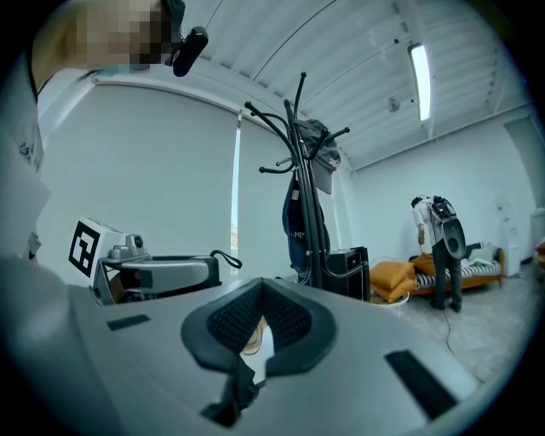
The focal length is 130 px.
The dark garment @ x=295, y=228 — depth? Answer: 35.7 centimeters
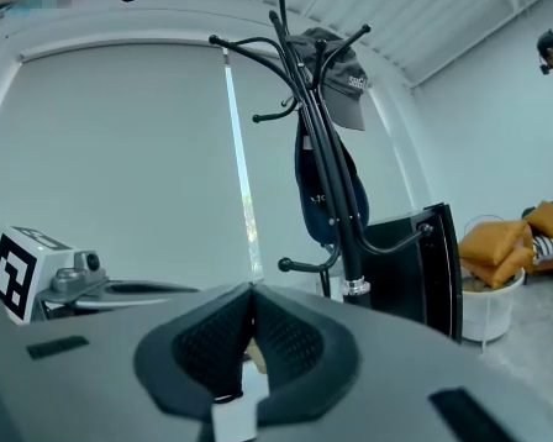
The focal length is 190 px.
The dark cap @ x=343, y=74 — depth? Answer: 32.1 centimeters
